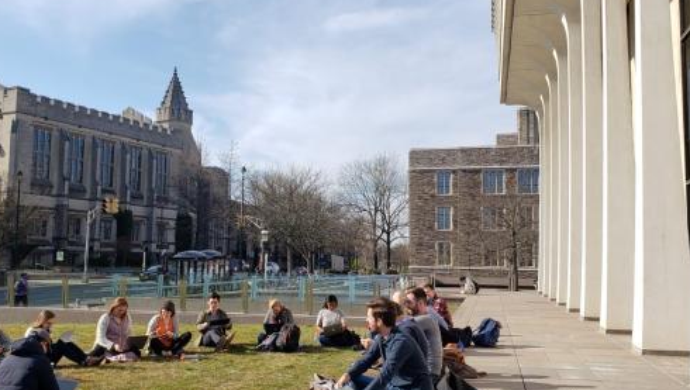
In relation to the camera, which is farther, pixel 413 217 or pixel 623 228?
pixel 413 217

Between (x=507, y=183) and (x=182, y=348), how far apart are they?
4961 centimetres

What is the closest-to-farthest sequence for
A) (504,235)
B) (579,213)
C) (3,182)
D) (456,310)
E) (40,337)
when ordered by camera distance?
1. (40,337)
2. (579,213)
3. (456,310)
4. (504,235)
5. (3,182)

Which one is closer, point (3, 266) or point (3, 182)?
point (3, 266)

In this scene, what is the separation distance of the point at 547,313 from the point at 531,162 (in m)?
38.9

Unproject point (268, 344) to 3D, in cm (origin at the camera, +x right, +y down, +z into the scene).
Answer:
(-146, 282, 1393)

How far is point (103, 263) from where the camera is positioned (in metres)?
74.4

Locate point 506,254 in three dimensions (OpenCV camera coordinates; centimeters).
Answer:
(1247, 457, 5781)

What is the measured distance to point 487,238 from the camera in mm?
58718

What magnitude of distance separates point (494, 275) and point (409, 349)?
51.5 metres

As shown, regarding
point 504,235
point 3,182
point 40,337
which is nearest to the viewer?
point 40,337

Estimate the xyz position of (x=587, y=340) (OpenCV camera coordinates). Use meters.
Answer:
(4.69, 2.80, 14.56)

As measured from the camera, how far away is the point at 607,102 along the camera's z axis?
1431 cm

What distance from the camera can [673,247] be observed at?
1131 centimetres

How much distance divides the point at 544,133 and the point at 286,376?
28326 millimetres

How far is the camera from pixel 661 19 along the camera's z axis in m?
11.7

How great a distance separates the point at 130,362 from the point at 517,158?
51244 millimetres

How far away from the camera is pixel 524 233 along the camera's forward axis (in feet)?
186

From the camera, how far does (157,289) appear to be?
83.1 ft

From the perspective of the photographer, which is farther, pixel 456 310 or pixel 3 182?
pixel 3 182

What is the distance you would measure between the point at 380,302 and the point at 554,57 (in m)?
22.8

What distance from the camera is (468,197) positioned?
60.1 m

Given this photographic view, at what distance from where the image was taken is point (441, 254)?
197ft
